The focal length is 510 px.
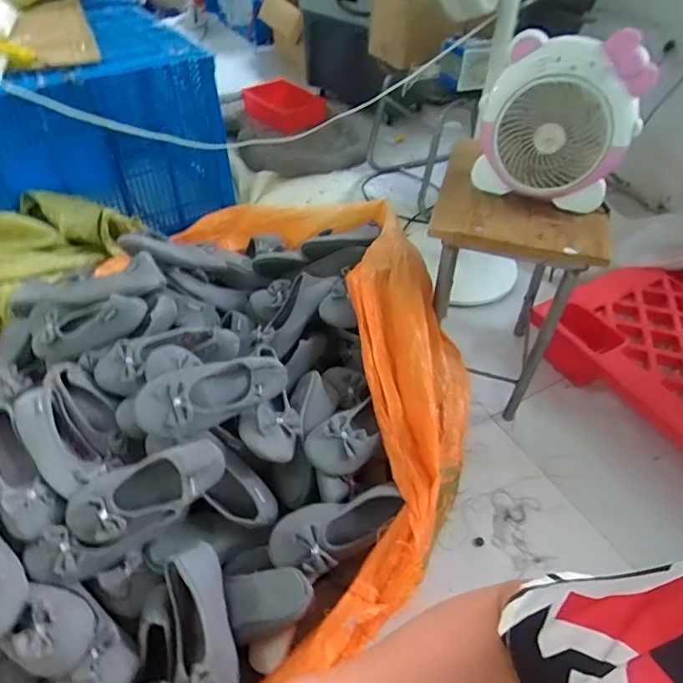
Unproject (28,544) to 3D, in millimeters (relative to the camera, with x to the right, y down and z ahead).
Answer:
(-465, 302, 754)

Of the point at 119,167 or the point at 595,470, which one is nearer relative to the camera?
the point at 595,470

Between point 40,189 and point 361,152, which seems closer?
point 40,189

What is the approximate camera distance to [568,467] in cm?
124.2

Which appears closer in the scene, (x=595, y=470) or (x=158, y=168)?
(x=595, y=470)

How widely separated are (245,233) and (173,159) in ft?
1.347

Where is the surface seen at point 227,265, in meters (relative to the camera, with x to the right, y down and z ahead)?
(-0.268, -0.180, 1.194)

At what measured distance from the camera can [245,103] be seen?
8.575ft

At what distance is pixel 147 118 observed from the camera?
1652 millimetres

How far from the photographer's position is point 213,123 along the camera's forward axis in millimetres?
1601

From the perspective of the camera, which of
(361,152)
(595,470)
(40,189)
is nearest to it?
(595,470)

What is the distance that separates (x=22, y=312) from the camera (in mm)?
1048

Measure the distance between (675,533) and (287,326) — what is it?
3.211 ft

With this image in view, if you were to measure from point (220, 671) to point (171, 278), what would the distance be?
740 mm

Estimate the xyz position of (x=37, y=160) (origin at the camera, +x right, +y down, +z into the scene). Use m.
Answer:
(-0.816, -0.485, 1.360)

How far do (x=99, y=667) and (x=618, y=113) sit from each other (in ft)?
3.867

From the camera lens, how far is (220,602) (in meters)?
0.708

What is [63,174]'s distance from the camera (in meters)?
1.417

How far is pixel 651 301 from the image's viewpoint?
1457 millimetres

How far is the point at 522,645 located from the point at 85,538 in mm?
658

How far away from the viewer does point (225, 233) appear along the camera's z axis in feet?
4.365

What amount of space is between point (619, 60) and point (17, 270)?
50.14 inches

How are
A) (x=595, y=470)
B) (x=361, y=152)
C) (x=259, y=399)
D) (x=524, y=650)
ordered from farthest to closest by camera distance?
(x=361, y=152) → (x=595, y=470) → (x=259, y=399) → (x=524, y=650)
